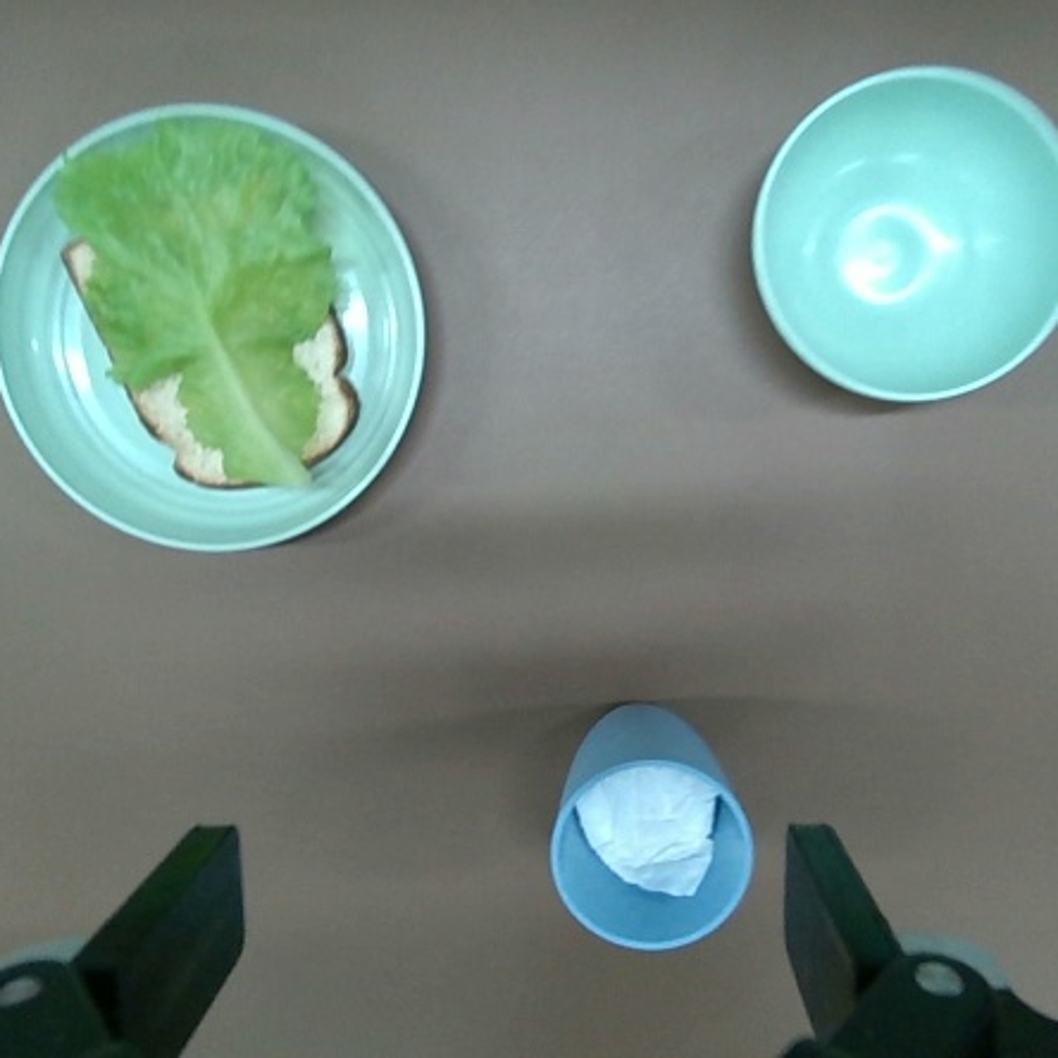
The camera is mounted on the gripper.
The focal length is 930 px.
Hmm, which would you say is smaller in real life, the green plate seen at [82, 432] or the pale green bowl seen at [918, 225]?
[A] the green plate
[B] the pale green bowl

[B]

Which way in the image, up or down, should the robot move the green plate seen at [82, 432] to put it at the cup?
[A] up
[B] down

[B]

in the image, relative to the green plate seen at [82, 432], is the pale green bowl seen at [918, 225] left or right?
[A] left
[B] right

[B]

